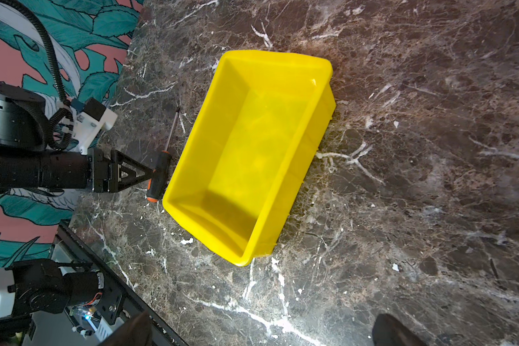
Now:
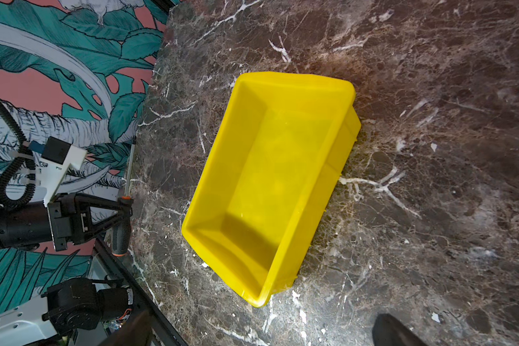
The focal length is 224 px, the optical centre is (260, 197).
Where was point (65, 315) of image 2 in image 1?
[30, 293]
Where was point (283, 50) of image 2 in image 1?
[265, 35]
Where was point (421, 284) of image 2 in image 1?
[384, 241]
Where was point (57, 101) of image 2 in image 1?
[17, 71]
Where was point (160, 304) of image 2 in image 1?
[134, 285]
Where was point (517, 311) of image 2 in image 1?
[457, 255]
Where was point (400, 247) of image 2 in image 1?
[367, 210]
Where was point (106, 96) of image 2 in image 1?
[74, 72]
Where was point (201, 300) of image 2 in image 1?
[180, 277]
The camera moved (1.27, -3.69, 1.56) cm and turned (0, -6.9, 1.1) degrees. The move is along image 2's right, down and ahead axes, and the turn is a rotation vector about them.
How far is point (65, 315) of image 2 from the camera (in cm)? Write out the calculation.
Same point in image 1: (30, 293)
Lens distortion: small, but non-square pixels can throw off triangulation
Estimated depth ≈ 40.4 cm
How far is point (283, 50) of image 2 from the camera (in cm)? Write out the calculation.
Same point in image 1: (265, 35)
Lens distortion: small, but non-square pixels can throw off triangulation
Estimated depth ≈ 37.9 cm
